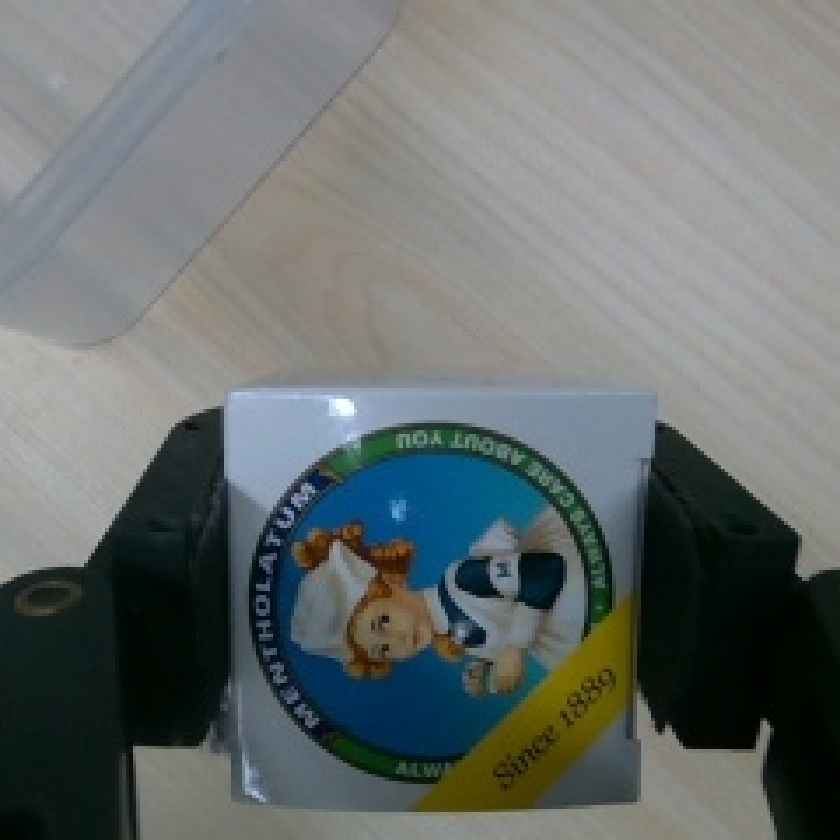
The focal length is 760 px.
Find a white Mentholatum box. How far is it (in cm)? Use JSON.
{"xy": [439, 498], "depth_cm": 8.0}
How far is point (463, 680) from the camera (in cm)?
8.2
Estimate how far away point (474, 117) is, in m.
0.25
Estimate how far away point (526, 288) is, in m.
0.25
